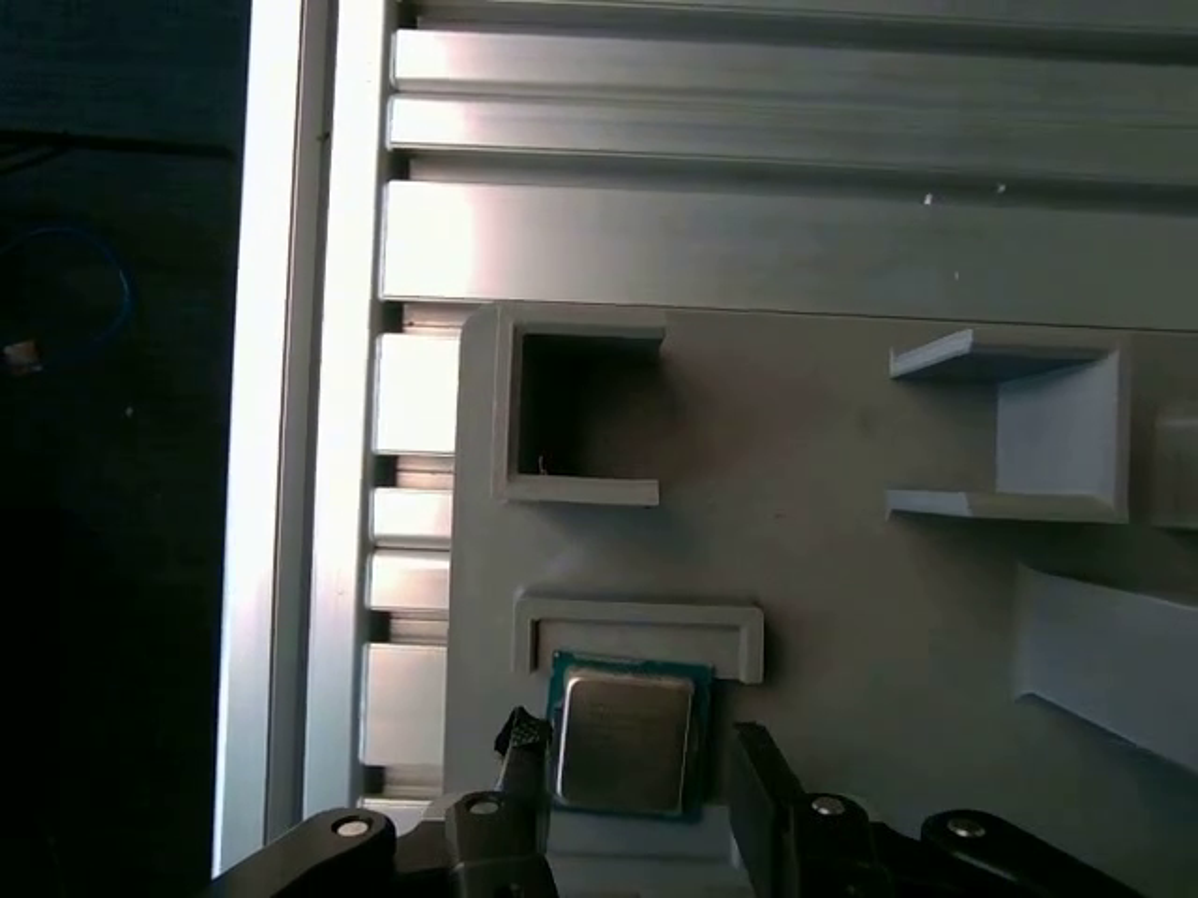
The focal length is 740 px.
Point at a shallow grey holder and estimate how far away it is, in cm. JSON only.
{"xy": [1062, 403], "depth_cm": 16.0}
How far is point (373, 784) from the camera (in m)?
0.191
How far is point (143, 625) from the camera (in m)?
1.049
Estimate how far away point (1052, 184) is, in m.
0.194
